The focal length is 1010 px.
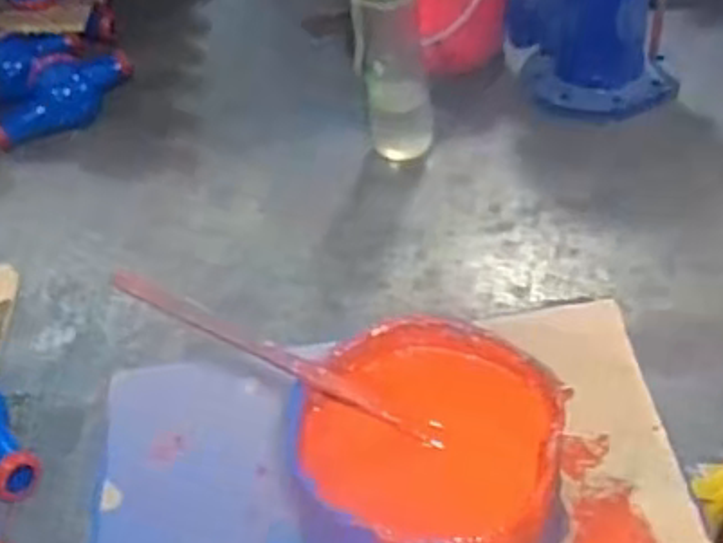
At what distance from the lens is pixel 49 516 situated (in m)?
0.977

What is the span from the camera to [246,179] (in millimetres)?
1332

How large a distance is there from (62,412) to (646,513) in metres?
0.662

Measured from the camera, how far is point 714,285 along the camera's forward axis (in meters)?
1.089

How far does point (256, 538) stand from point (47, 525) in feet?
1.319

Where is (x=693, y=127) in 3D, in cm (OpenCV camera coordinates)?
(41.7, -18.1, 127.1)

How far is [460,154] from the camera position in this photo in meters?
1.302

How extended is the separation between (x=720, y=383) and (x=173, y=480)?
1.925ft

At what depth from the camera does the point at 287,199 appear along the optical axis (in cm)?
128.9

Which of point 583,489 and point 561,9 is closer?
point 583,489

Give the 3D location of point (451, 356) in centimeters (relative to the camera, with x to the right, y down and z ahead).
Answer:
(5.8, 5.4, 64.5)

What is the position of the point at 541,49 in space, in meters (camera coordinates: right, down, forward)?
(0.240, -0.294, 1.347)

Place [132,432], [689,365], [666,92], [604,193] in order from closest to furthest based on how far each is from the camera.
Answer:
1. [132,432]
2. [689,365]
3. [604,193]
4. [666,92]

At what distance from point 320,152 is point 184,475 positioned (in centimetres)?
71.7

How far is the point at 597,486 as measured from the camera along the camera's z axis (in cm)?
64.1

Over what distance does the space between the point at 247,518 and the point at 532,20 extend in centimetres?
87.7

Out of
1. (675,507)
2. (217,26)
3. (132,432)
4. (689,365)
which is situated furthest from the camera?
(217,26)

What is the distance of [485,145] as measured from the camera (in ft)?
4.289

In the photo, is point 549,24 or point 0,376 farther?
point 549,24

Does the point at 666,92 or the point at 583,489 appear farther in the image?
the point at 666,92

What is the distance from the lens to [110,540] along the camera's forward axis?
653 millimetres

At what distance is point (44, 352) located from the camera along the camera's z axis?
3.709 ft

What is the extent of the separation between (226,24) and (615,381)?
108.1cm
